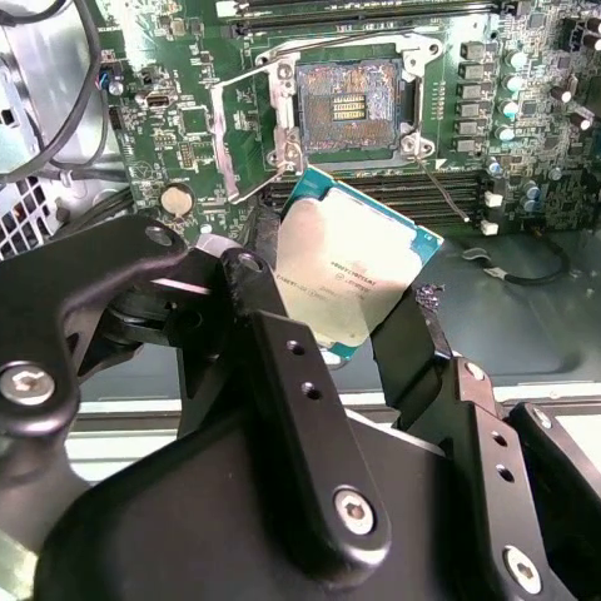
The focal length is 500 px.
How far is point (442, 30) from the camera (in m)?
0.265
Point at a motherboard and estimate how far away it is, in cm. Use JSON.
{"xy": [530, 99], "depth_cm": 28.4}
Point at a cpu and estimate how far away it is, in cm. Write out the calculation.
Location: (346, 278)
Edges: (279, 234), (397, 301)
Size in pixels = √((397 - 279)² + (301 - 234)²) = 136 px
Real size ≈ 4.1 cm
Distance from the camera = focal length × real size / size in pixels = 500 × 4.1 / 136 = 15.1 cm
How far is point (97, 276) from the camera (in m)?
0.085
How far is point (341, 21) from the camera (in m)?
0.261
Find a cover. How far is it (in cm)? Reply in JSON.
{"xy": [234, 132], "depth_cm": 30.0}
